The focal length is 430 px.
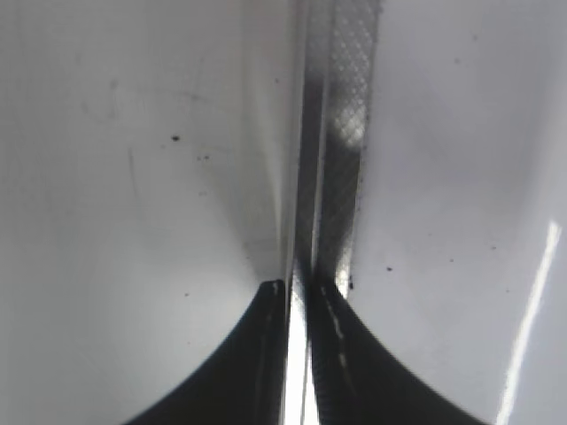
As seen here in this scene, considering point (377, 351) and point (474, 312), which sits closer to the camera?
point (377, 351)

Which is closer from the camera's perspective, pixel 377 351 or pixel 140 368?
pixel 377 351

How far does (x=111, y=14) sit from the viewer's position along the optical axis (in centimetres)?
9.3

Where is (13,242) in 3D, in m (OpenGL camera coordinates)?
(-0.068, -0.011, -0.111)

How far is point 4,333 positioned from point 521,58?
0.483 ft

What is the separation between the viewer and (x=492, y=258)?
0.376 feet

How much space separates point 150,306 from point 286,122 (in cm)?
6.3

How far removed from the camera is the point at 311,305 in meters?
0.110

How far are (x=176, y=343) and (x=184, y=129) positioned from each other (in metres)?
0.061

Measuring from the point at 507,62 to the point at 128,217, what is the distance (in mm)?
96

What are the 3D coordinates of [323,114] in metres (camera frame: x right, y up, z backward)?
(0.009, 0.019, -0.100)

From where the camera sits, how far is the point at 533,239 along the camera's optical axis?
0.371 ft

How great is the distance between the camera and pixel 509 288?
11.8 cm

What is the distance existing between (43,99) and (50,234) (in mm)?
34

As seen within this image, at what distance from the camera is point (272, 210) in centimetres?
10.9

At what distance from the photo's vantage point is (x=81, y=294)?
117 millimetres

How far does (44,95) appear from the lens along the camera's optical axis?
99 mm

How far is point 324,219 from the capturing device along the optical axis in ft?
0.356

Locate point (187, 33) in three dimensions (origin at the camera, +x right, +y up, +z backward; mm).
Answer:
(-21, 36, -95)

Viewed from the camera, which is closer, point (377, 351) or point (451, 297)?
point (377, 351)
